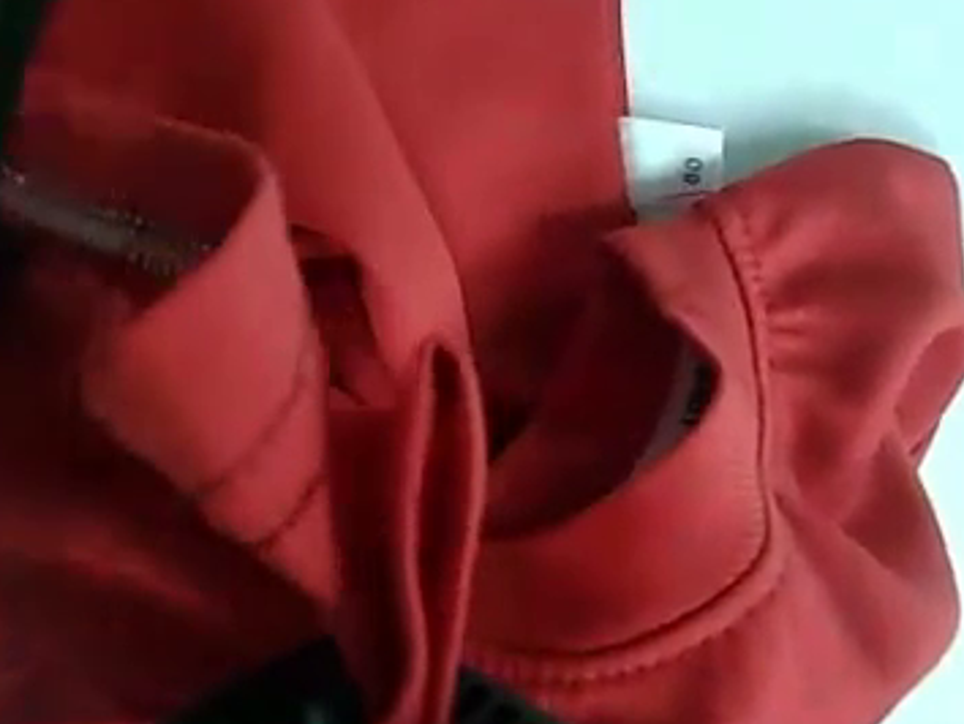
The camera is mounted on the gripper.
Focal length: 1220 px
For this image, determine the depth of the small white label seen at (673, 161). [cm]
20.7
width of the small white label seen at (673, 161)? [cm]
1.7
